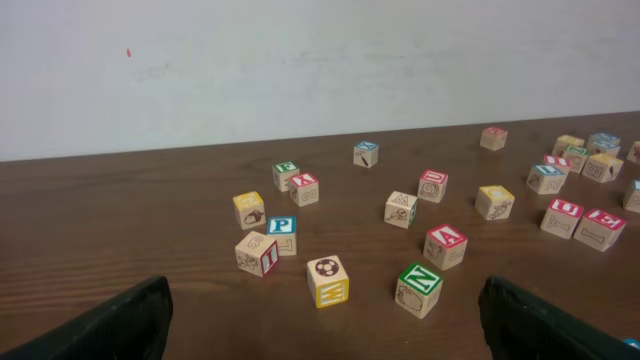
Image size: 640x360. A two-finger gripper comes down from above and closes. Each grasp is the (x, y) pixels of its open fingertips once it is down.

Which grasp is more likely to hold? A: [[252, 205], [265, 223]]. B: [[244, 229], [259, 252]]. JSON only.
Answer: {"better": "A", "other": "misses"}

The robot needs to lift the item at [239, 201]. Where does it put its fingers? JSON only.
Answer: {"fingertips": [[218, 216], [283, 218]]}

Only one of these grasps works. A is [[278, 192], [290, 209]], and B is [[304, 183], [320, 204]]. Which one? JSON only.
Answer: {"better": "B", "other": "slips"}

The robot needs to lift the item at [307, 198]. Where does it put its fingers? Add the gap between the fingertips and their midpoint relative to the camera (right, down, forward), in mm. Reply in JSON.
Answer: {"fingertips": [[277, 200], [330, 190]], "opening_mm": 74, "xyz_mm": [-24, 20, 437]}

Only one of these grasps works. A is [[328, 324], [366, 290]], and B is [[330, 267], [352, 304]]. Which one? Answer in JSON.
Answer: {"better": "B", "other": "slips"}

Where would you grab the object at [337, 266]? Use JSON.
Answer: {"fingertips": [[299, 295], [353, 281]]}

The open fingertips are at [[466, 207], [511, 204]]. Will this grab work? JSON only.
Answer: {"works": true}

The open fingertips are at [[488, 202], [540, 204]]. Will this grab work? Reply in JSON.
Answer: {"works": false, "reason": "finger_hits_object"}

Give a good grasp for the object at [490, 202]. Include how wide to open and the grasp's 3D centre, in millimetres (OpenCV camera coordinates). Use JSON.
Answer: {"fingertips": [[463, 210], [518, 205]], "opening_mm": 72, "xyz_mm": [211, 34, 403]}

